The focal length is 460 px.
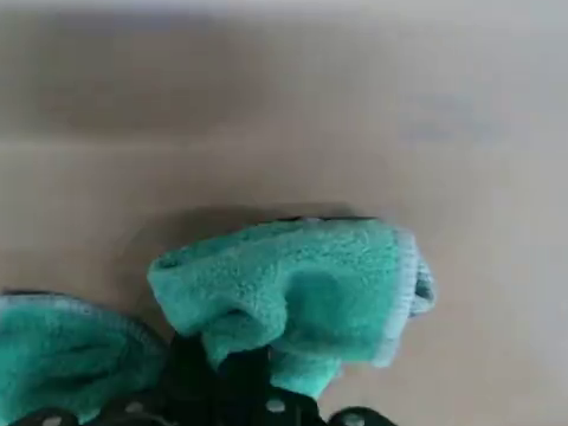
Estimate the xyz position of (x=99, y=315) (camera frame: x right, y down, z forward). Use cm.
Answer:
(-6.2, 3.4, 14.9)

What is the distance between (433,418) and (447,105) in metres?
0.156

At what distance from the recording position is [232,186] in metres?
0.143

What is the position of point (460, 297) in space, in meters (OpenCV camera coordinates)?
(0.072, 0.035, 0.193)

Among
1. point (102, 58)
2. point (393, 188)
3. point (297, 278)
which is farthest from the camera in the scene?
point (393, 188)

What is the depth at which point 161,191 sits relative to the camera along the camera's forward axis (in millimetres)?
138

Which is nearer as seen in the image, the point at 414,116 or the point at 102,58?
the point at 102,58

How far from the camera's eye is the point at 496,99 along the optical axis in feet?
0.506

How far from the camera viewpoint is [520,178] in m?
0.172

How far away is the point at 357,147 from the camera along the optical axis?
149 millimetres

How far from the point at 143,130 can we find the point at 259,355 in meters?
0.072

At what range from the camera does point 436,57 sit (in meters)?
0.142

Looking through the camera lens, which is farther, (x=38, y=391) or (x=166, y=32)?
(x=38, y=391)

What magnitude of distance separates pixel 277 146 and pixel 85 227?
0.064 metres

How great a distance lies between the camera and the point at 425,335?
19.8 centimetres

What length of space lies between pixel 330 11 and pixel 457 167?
71 mm

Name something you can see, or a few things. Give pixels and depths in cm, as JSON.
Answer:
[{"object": "green cloth", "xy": [305, 284], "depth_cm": 14.0}]

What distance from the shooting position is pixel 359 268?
137 mm
